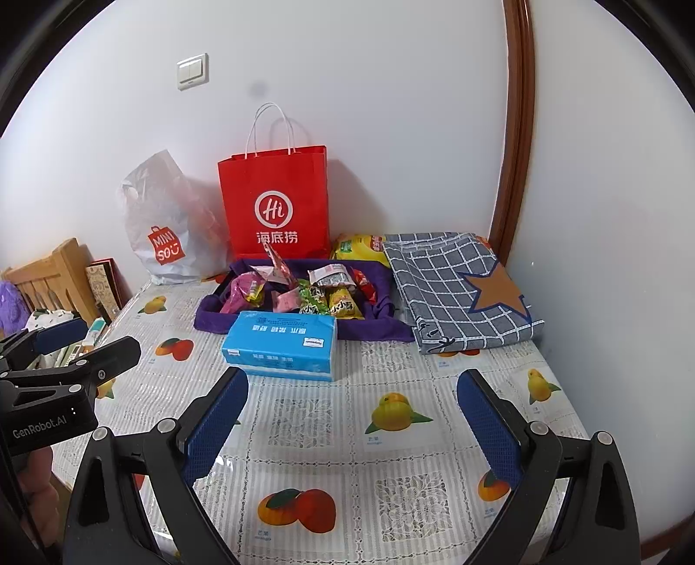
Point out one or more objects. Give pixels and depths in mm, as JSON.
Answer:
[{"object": "purple cloth-lined tray", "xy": [209, 320], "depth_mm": 423}, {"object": "yellow snack bag", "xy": [359, 249], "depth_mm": 618}, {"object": "red paper bag", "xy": [276, 202], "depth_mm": 517}, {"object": "pink packet", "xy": [241, 296], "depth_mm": 449}, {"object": "folded checked cloth", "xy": [461, 287], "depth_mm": 525}, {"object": "blue tissue pack", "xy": [282, 343], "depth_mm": 343}]

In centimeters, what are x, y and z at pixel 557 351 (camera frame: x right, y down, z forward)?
(45.4, 12.4, 46.3)

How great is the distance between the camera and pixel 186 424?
66 mm

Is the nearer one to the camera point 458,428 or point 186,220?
point 458,428

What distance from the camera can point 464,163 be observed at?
0.581 meters

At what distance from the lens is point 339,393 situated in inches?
13.69

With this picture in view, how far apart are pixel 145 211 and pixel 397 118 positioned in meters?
0.604

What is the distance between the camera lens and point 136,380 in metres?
0.324

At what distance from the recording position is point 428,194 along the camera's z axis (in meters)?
0.632

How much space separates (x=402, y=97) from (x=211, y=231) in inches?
21.50

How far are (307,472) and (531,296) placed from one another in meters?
0.626

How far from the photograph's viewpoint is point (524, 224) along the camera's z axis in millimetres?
575

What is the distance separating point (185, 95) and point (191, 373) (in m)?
0.647

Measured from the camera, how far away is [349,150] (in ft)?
1.846

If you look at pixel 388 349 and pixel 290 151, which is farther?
pixel 290 151

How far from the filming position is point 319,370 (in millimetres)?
344

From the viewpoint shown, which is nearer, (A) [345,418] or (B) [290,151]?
(A) [345,418]

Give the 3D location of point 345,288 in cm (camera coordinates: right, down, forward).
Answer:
(-1.4, -1.3, 46.3)
